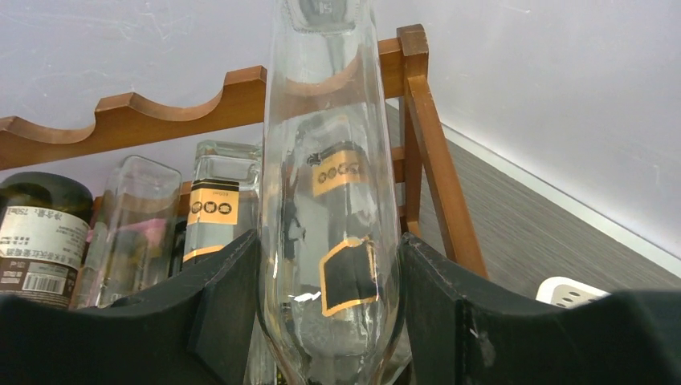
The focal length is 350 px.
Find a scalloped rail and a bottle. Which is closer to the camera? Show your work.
Scalloped rail: at (136, 122), depth: about 24.7 cm
Bottle: at (329, 314), depth: about 12.1 cm
Compare the depths: 12.1 < 24.7
Closer to the camera: bottle
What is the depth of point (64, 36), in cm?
35.1
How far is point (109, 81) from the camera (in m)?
0.402
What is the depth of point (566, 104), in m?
0.358
